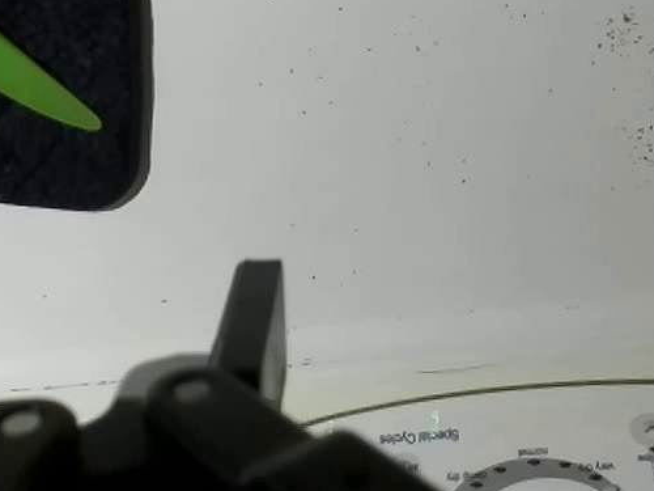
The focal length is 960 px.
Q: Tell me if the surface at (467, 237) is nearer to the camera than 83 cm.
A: yes
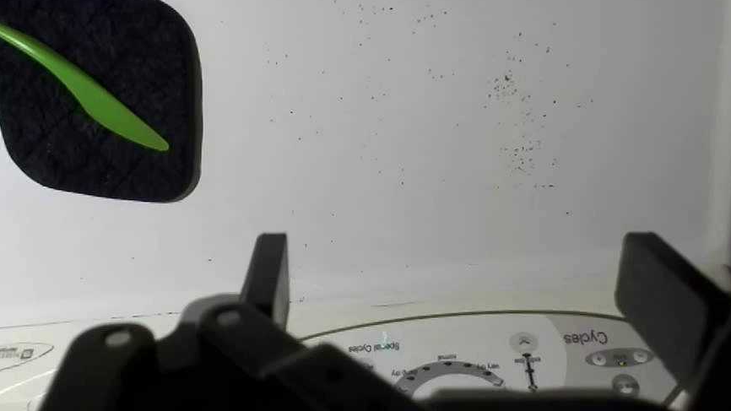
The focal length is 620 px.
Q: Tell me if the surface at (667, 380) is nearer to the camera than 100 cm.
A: yes
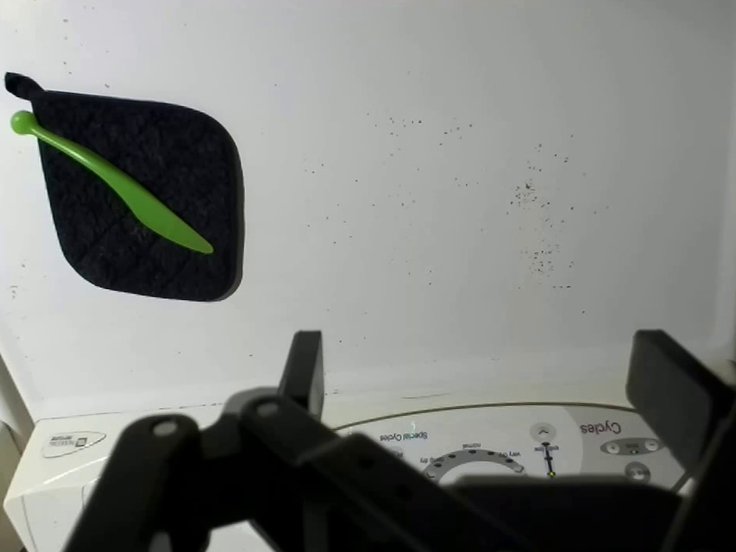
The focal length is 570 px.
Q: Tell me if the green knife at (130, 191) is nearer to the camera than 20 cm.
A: no
